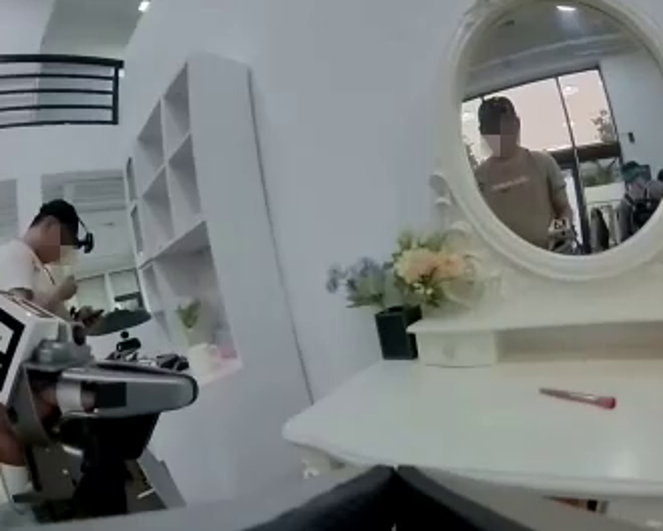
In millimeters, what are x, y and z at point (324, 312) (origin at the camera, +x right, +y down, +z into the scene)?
(-27, 162, 1048)

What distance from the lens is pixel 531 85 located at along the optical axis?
544 mm

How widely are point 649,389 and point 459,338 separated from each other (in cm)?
35.1

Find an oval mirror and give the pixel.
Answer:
[565,135]

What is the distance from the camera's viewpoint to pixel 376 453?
349mm

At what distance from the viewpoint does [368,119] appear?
818 millimetres

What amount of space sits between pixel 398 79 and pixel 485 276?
1.814 ft

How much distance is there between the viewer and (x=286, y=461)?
104.9 centimetres

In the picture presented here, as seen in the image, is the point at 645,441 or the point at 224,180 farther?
the point at 224,180

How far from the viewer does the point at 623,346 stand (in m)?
0.40

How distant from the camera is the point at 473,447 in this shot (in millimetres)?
301

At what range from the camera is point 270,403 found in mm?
1057

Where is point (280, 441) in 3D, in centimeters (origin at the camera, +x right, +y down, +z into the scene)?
(-21.9, 65.9, 105.2)

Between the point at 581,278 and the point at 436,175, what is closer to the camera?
the point at 581,278

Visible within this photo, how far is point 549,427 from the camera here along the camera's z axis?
0.932ft

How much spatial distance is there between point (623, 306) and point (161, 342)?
2053 mm

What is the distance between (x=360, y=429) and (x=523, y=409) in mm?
250

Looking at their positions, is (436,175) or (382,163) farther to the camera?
(382,163)
